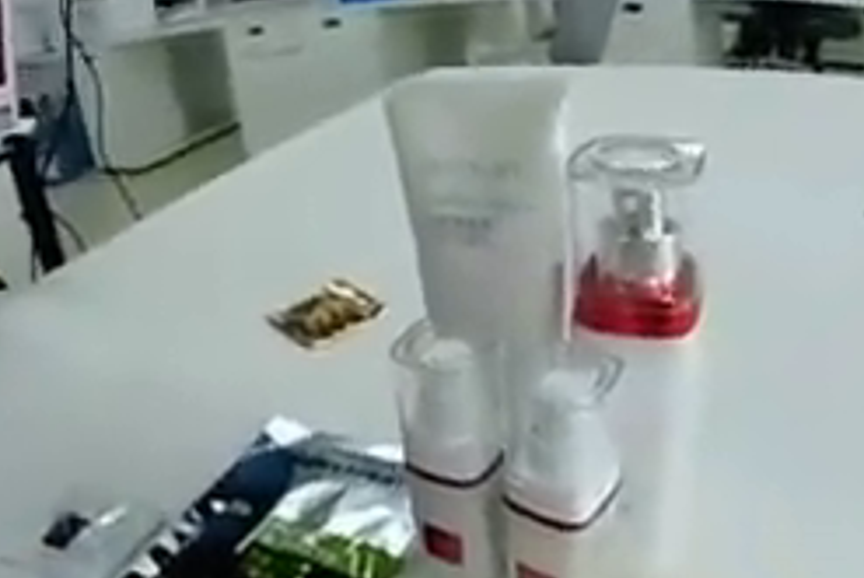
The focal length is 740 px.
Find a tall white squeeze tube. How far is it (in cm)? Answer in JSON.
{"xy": [477, 131], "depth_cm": 21.6}
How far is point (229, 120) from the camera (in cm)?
407.5
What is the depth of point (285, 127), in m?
3.12
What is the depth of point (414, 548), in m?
0.29
